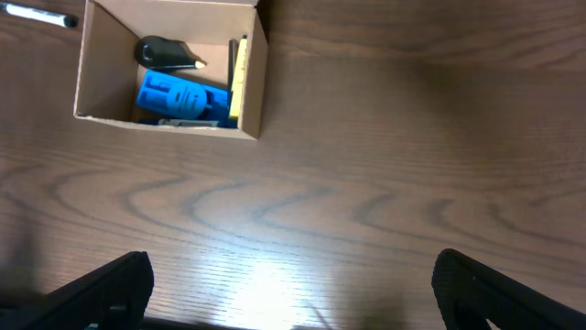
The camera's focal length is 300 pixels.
- how much to move the arm left or right and up or down so it lines up with the box seen at (202, 22)
[inches] Reply in plain English.
- Roughly 4.3 in to the left and 3.1 in up.
